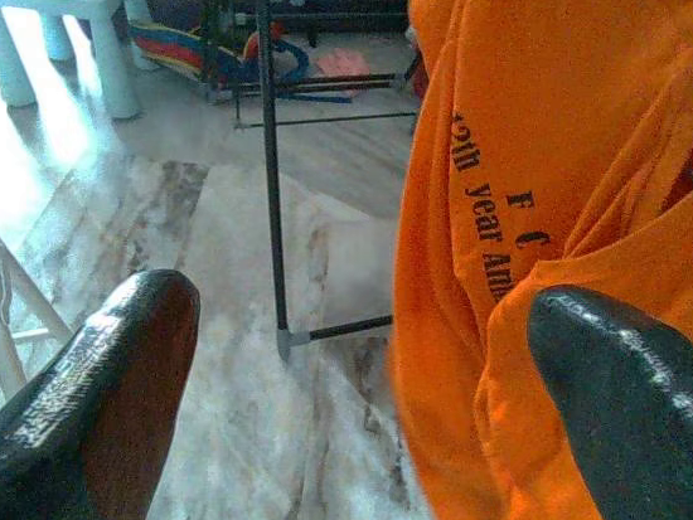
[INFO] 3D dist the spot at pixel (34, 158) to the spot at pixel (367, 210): 30.0 inches
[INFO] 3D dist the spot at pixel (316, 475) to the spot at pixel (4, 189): 34.6 inches
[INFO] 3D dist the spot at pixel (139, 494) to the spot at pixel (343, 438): 31.5 inches
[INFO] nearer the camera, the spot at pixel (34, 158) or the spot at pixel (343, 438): the spot at pixel (343, 438)
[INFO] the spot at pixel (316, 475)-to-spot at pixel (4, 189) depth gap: 11.0 inches
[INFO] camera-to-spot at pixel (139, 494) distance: 2.9 inches
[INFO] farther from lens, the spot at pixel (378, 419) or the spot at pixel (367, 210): the spot at pixel (367, 210)
